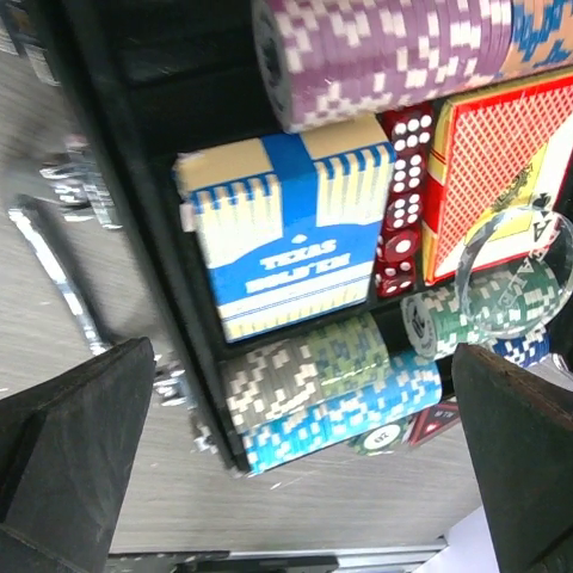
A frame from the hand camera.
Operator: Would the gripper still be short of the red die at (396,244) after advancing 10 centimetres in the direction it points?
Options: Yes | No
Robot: No
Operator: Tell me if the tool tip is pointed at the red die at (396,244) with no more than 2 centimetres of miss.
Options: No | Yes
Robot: No
